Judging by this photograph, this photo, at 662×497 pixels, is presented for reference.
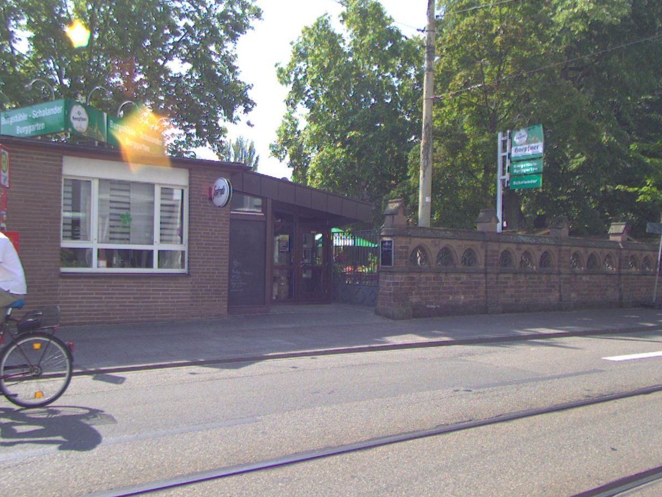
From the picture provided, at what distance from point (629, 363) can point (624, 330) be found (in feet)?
19.1

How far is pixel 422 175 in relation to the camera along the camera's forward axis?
15.5 m

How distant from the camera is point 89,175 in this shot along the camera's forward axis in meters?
10.5

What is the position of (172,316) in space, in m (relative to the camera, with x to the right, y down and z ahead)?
(-3.44, 1.42, 11.35)

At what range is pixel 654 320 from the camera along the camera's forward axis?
643 inches

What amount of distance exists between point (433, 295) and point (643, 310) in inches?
324

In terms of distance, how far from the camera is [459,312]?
15096 mm

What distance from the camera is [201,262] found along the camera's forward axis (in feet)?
38.7

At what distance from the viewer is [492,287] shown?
16.0 m

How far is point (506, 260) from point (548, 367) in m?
8.77

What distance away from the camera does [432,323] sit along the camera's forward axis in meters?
12.8

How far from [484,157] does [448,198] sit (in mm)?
1792

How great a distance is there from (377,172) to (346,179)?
480 centimetres

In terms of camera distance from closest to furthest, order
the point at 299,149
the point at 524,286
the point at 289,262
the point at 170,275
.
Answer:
the point at 170,275, the point at 289,262, the point at 524,286, the point at 299,149

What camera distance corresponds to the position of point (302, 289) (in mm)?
15325

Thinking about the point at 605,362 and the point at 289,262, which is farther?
the point at 289,262

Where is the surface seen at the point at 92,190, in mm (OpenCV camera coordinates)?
(-4874, -1138, 10542)

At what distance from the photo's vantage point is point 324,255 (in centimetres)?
1581

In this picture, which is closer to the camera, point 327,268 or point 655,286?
point 327,268

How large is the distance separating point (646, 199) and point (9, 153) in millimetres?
31406

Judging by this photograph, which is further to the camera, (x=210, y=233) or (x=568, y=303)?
(x=568, y=303)

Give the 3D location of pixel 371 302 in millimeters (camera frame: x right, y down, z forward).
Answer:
(1002, 1329, 14020)

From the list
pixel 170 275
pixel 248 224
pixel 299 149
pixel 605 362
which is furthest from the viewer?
pixel 299 149
